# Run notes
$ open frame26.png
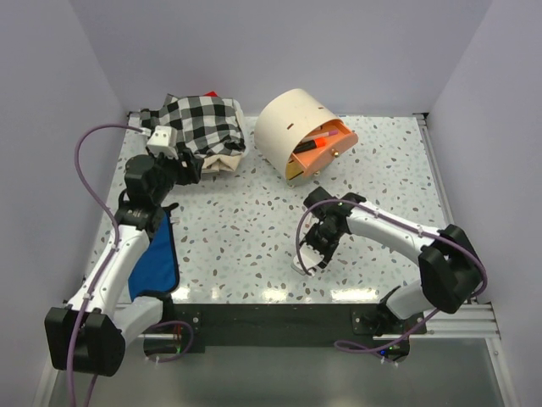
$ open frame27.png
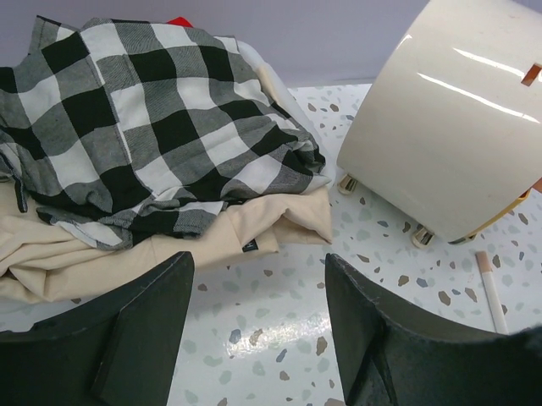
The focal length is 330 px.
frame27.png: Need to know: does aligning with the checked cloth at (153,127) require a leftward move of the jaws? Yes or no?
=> Yes.
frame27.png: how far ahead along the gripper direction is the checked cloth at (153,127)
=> 196mm or so.
